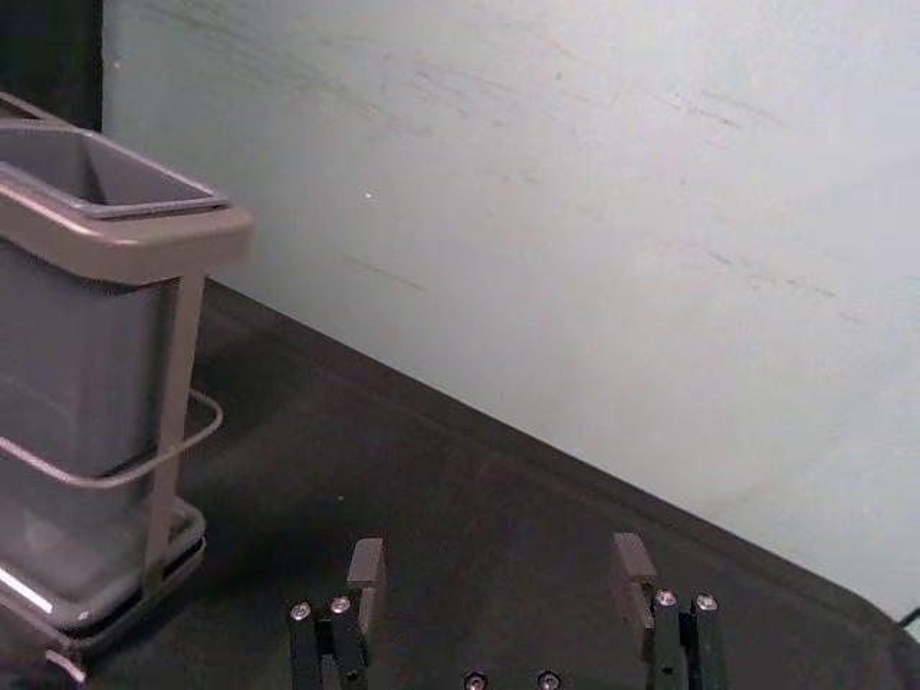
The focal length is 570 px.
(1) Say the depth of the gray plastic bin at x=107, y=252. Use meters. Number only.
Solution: 0.134
